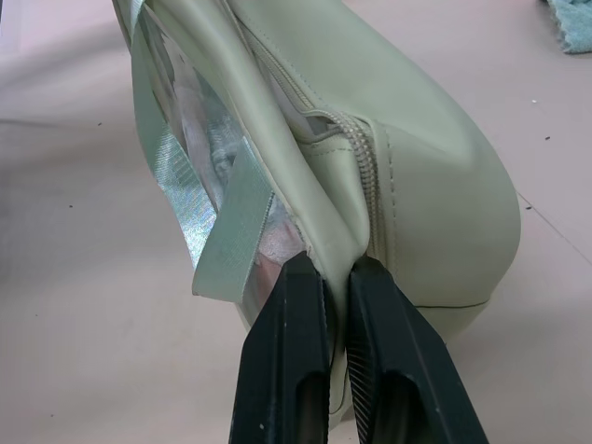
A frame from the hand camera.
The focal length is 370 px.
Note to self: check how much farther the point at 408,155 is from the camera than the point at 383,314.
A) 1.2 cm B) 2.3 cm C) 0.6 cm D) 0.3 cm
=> B
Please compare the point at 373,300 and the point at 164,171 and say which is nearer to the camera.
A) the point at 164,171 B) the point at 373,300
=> B
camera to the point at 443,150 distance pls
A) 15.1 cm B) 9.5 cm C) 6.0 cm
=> B
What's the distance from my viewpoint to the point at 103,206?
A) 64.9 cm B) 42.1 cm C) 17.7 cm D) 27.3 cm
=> D
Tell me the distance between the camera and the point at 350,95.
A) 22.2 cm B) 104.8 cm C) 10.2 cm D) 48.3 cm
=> C
